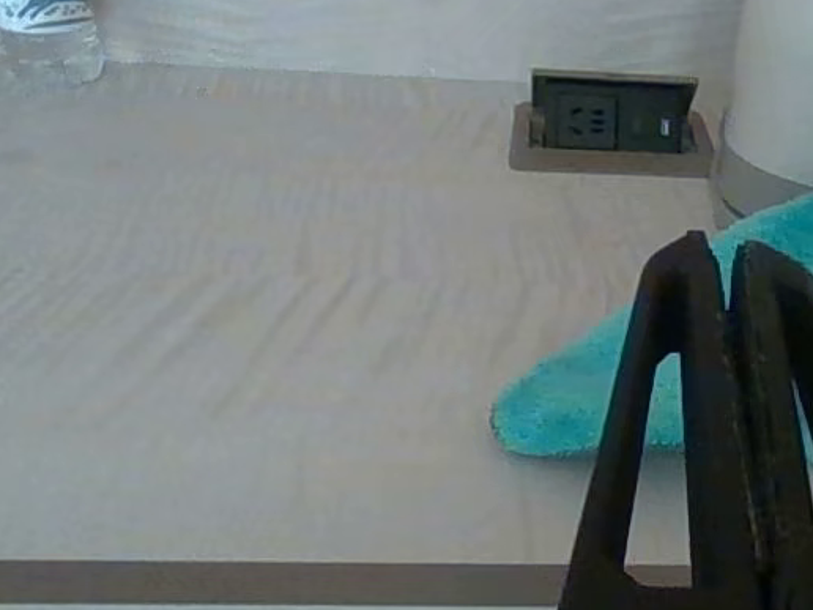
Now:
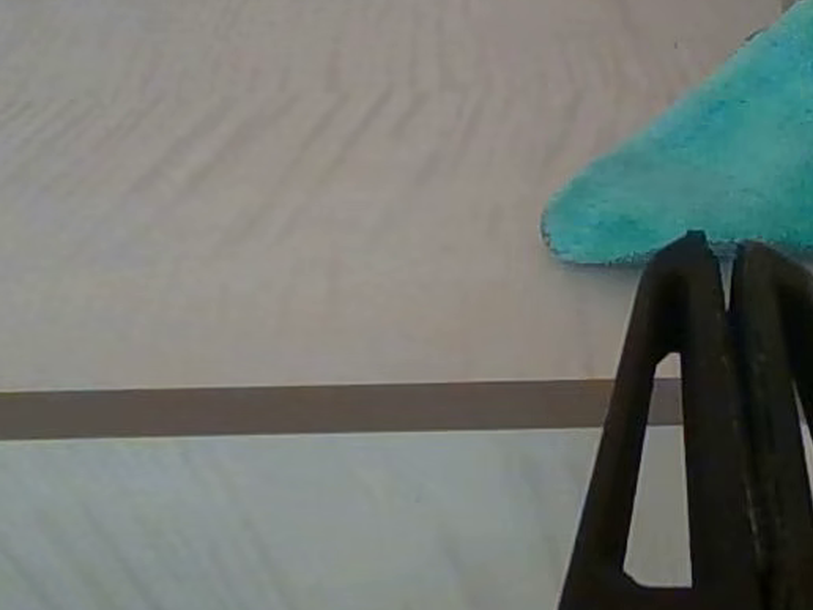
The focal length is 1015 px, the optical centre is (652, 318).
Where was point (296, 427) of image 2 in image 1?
[259, 601]
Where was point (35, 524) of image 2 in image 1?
out of view
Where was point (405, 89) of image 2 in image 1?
[369, 274]
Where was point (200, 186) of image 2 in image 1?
[176, 362]
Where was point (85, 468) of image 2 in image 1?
out of view
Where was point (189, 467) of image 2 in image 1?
out of view
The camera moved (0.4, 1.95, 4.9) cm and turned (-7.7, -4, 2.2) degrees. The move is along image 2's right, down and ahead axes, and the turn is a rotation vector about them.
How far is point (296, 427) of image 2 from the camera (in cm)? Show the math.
In image 1: (259, 601)
Lens distortion: small
With the camera's turn undone = (259, 601) rotated by (7.7, 4, -2.2) degrees = (356, 466)
Disparity in x = 356 − 296 = 60 px
Pixels from centre = 356 − 652 = -296 px
Depth = (focal length × move right − pixels from centre × move ahead) ÷ disparity = (1015 × 0.4 − (-296) × 4.9) ÷ 60 = (406 − (-1450.4)) ÷ 60 = 1856.4 ÷ 60 = 30.9 cm
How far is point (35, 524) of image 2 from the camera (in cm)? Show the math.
In image 1: out of view, so can't triangulate
Depth ≈ 34.0 cm
